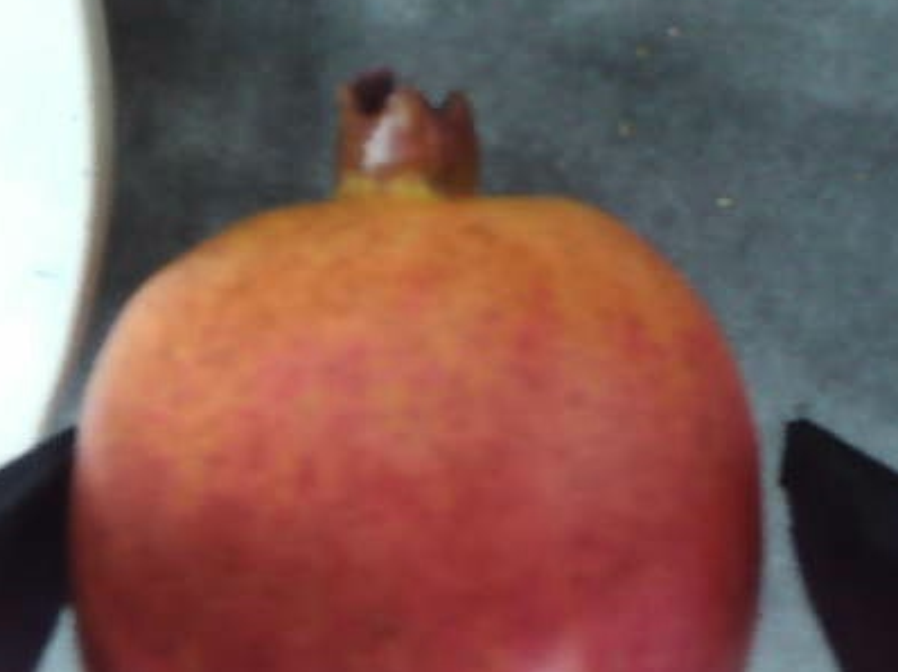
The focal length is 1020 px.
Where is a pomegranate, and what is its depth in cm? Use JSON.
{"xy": [416, 465], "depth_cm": 8.2}
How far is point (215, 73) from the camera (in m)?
0.152
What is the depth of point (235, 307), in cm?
9.2
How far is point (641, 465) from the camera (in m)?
0.086
